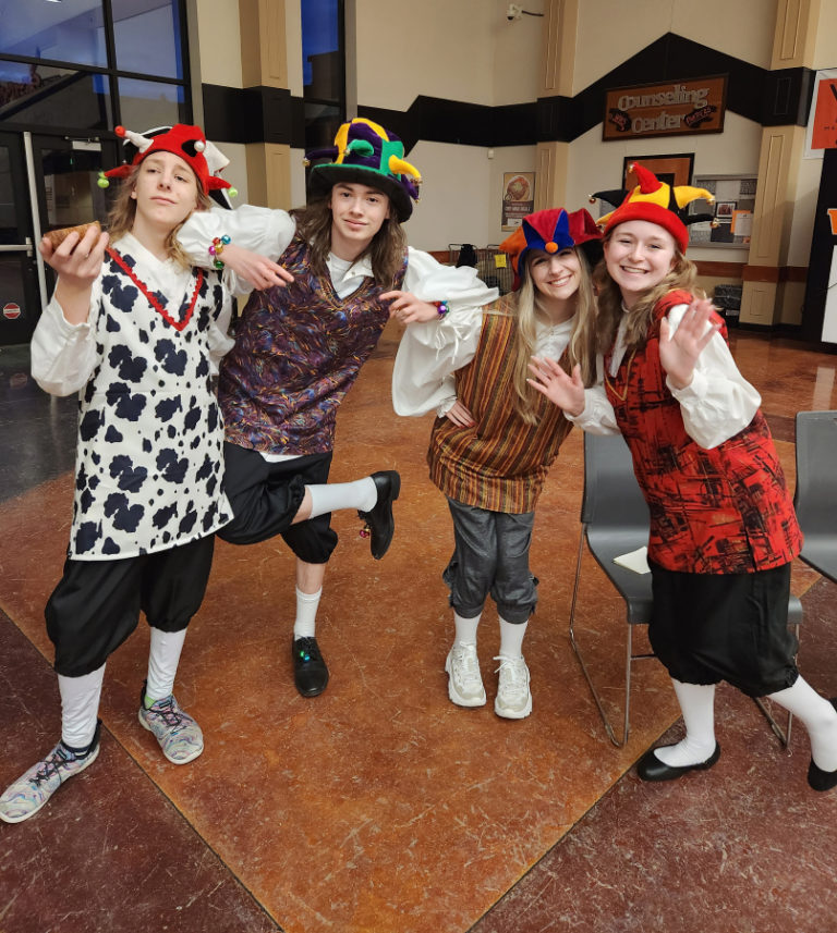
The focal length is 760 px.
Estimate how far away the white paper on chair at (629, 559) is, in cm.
222.7
